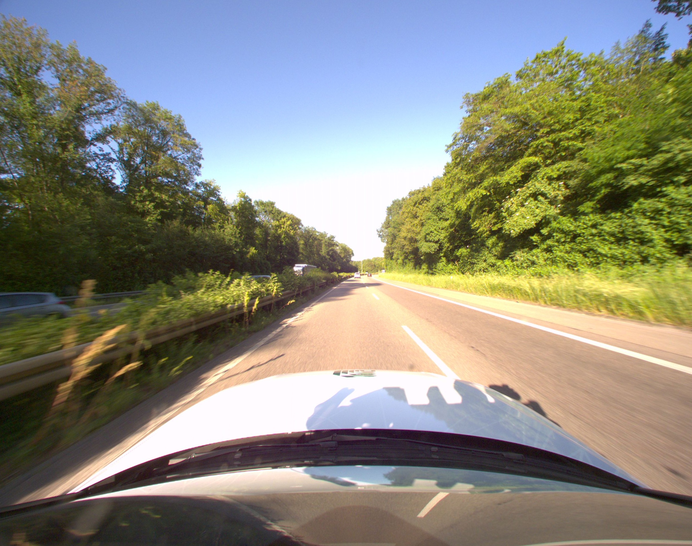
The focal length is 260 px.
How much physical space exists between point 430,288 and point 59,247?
29.0 meters

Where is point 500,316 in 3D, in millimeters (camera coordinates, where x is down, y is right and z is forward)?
(1500, 5083, 8810)

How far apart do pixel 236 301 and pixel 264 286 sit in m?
2.95

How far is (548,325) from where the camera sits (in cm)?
717

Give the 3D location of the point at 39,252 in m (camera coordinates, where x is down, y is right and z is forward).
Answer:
(-1.21, -20.56, 17.09)

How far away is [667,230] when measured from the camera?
10192 mm

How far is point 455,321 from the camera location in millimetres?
8023

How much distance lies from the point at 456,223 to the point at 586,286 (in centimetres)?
1896

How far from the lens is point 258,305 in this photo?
27.7ft

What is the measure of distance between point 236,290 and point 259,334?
5.01 ft

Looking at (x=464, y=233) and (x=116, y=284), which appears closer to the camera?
(x=116, y=284)

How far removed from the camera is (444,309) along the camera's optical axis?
10601 mm

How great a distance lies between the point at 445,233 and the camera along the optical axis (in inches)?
1128

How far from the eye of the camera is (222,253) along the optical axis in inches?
1535

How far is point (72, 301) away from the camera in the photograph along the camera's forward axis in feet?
33.2

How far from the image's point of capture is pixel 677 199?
9.67m

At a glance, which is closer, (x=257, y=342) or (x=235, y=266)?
(x=257, y=342)

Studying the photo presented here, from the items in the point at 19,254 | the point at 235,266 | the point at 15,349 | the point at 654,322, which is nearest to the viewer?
the point at 15,349

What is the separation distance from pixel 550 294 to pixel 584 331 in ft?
16.8

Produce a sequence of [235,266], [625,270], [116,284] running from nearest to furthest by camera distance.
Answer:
[625,270]
[116,284]
[235,266]

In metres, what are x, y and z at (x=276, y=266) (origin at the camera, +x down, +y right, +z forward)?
(-1.43, -21.19, 73.59)

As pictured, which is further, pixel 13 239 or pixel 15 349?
pixel 13 239

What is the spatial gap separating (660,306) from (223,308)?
1145cm
